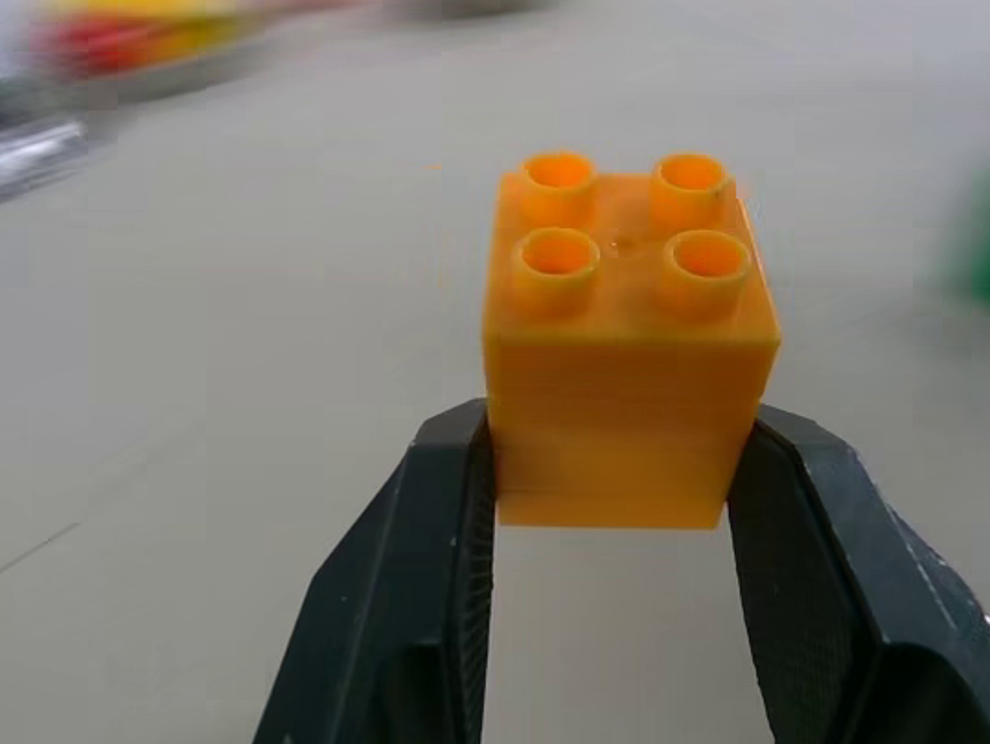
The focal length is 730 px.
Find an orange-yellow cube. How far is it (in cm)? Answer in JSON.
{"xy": [630, 334], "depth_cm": 7.9}
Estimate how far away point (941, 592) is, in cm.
6.1
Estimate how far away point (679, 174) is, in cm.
9.3
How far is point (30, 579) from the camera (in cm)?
18.7
